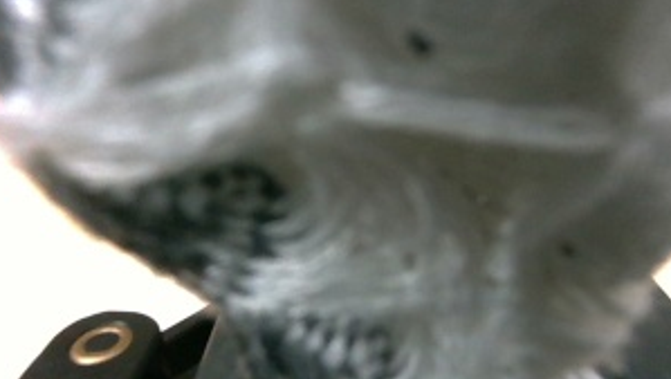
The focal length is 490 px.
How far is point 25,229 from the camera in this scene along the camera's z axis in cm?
19.2

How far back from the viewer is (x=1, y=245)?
19.0 cm

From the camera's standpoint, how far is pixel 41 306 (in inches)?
6.90

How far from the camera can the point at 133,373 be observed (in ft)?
0.209
